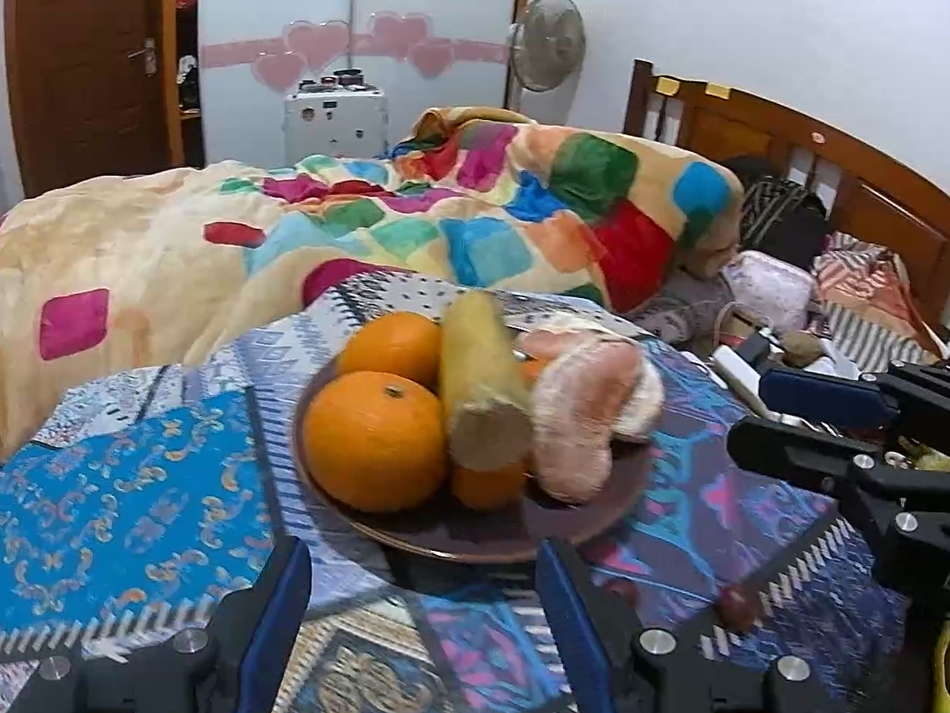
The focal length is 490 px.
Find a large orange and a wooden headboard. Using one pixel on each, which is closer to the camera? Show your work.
Large orange: at (373, 438), depth: about 19.3 cm
Wooden headboard: at (712, 129), depth: about 111.3 cm
Depths: 19.3 < 111.3
Answer: large orange
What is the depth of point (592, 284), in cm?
59.8
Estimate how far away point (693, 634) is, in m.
0.179
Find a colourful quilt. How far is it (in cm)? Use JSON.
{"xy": [99, 277], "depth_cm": 46.0}
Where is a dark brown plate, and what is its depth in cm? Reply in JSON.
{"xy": [439, 528], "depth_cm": 21.4}
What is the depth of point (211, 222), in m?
0.569
